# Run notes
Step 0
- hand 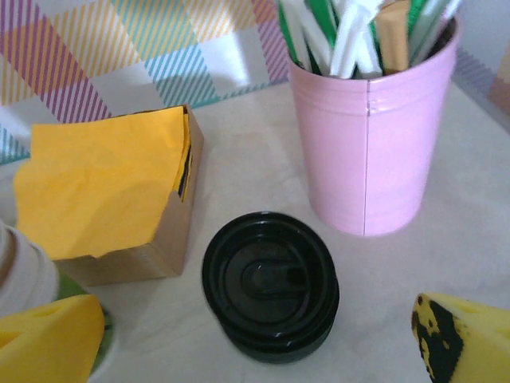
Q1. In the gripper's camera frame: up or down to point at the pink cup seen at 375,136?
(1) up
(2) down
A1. 1

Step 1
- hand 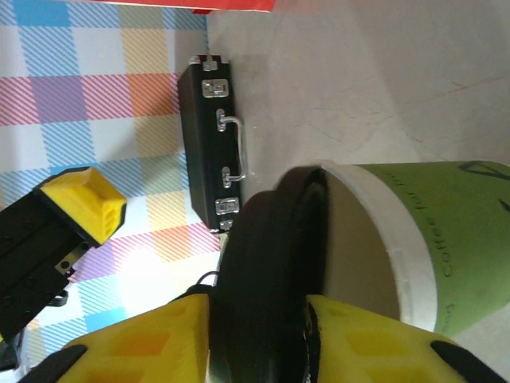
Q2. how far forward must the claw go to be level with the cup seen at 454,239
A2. 15 millimeters

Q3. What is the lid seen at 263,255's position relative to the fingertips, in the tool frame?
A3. Right by 2 millimeters / up by 19 millimeters / forward by 2 millimeters

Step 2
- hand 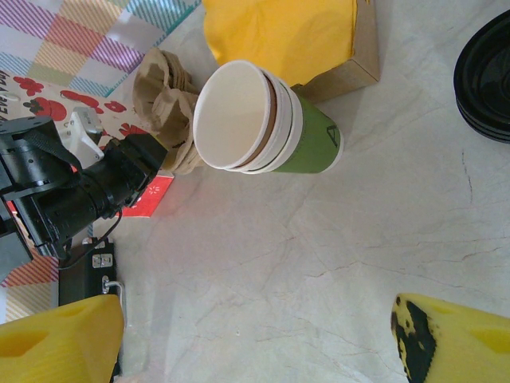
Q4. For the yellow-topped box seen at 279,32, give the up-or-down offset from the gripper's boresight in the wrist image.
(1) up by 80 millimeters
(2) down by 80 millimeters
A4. 1

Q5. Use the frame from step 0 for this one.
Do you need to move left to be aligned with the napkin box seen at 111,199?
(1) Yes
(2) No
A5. 1

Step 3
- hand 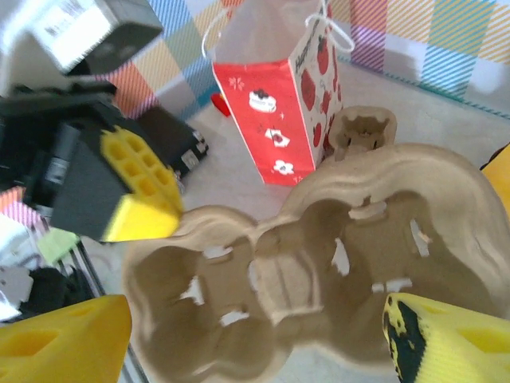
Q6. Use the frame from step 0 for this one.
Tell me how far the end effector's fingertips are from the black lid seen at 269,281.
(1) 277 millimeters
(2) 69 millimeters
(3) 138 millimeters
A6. 3

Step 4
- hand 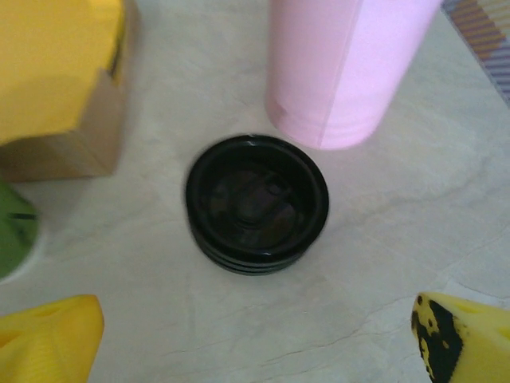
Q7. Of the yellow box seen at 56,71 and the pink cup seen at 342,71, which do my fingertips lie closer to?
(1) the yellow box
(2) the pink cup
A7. 2

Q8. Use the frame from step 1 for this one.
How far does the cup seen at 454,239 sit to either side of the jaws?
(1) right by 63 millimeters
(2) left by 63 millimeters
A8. 1

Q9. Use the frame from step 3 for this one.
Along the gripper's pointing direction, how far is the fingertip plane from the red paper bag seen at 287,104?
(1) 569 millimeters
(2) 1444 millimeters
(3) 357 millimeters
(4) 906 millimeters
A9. 3

